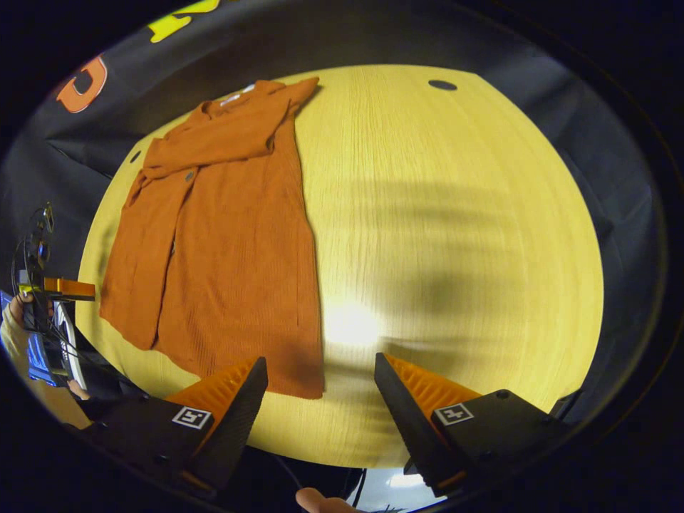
Where along the depth axis is point (140, 197), counting from the camera? Tell me briefly.
=> Point (140, 197) has a depth from the camera of 33.4 cm.
Please report the distance between the lens and point (427, 302). Tell me briefly.
=> The z-distance from the camera to point (427, 302) is 18.4 cm.
Is point (352, 390) or point (164, 273) the nearer one? Tell me briefly.
=> Between point (352, 390) and point (164, 273), the one more in the foreground is point (352, 390).
What's the camera depth reading for point (192, 283)? Tell me briefly.
=> The camera sees point (192, 283) at a depth of 22.0 cm.
How far back from the lens is point (458, 162)? Tell me briefly.
=> From where the picture was taken, point (458, 162) is about 22.2 cm away.
Estimate how far from the lens point (448, 336) is. Tell me briefly.
=> The depth of point (448, 336) is 17.0 cm.
How much distance lies between point (448, 336) and point (164, 273), point to point? Tell me briefly.
=> In the real scene, point (448, 336) and point (164, 273) are separated by 33.0 cm, point to point.
